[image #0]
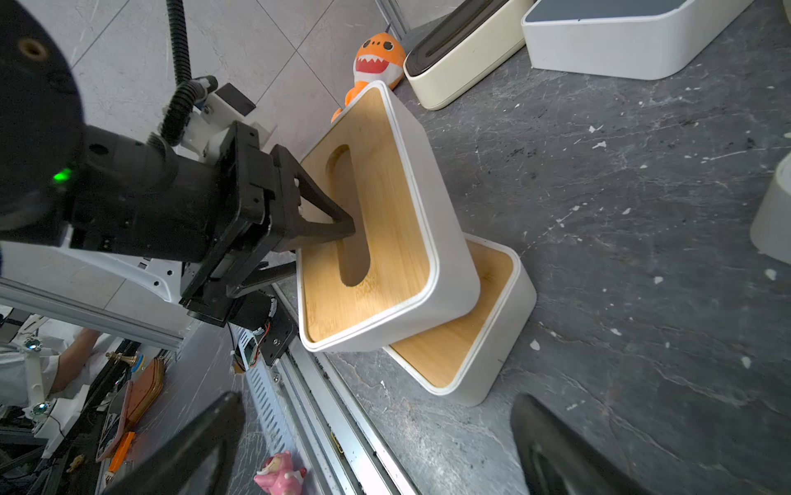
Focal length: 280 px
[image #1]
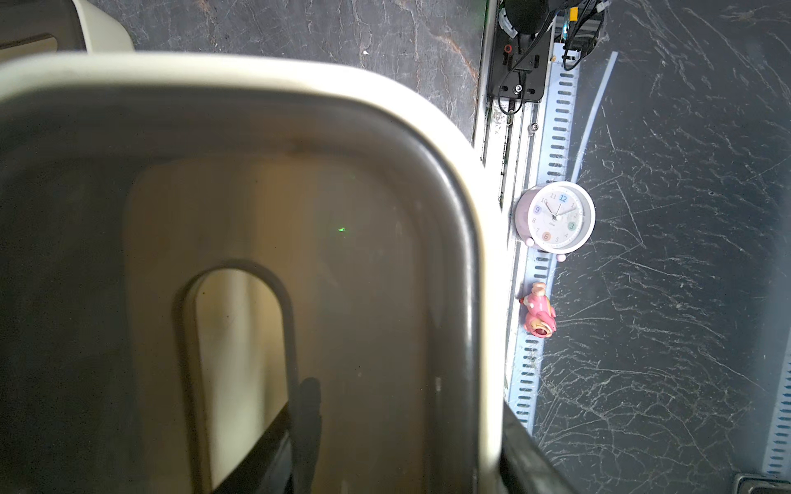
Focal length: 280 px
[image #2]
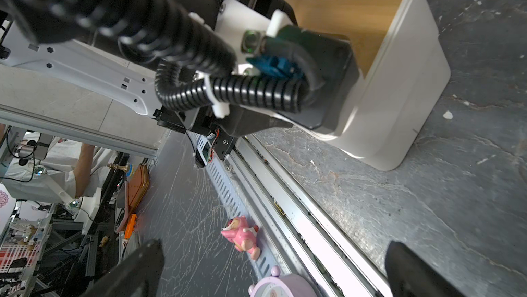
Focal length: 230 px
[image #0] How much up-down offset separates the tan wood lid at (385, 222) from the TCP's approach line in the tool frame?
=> Up: 0.023 meters
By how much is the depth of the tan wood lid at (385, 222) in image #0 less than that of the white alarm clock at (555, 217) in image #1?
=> 0.177 meters
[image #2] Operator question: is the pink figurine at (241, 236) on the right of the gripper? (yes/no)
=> No
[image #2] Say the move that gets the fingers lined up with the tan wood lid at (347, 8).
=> Right: 0.055 meters; up: 0.080 meters
